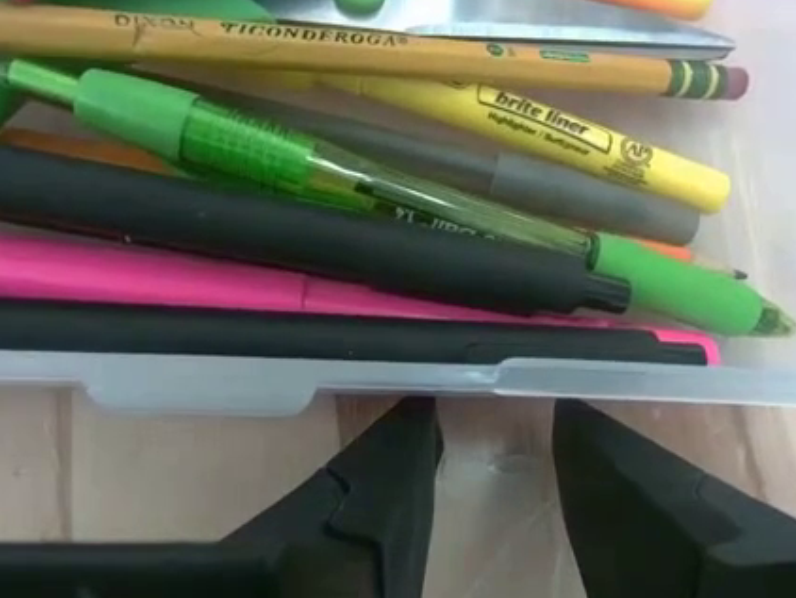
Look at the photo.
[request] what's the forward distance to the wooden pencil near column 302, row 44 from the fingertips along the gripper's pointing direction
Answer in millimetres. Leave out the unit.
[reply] 20
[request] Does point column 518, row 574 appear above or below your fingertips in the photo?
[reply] below
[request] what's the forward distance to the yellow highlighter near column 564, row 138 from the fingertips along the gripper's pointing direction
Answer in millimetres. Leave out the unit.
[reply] 28
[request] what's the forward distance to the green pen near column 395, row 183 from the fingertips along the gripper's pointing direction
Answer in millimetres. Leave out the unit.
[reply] 11
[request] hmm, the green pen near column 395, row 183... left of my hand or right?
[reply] left
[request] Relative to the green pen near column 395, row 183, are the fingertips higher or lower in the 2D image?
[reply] lower
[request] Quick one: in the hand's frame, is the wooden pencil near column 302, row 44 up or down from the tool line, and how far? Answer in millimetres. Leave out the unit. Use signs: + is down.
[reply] -62
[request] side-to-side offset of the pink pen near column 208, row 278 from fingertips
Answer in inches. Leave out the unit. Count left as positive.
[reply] +1.9
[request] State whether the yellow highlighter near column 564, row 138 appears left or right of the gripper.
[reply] right
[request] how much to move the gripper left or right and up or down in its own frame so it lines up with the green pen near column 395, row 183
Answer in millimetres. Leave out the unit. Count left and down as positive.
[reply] (+17, -39)
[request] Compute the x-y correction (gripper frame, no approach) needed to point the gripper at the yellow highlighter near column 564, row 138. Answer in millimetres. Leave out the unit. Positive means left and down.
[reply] (-15, -46)
